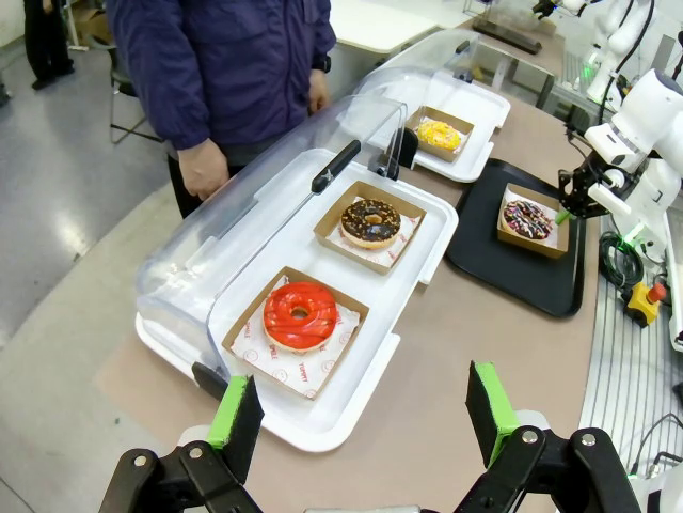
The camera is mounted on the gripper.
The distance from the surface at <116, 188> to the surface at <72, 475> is 54 inches.
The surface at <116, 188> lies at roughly 66 inches from the camera.
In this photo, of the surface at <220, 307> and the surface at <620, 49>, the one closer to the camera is the surface at <220, 307>.
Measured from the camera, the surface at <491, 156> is 31 inches away.
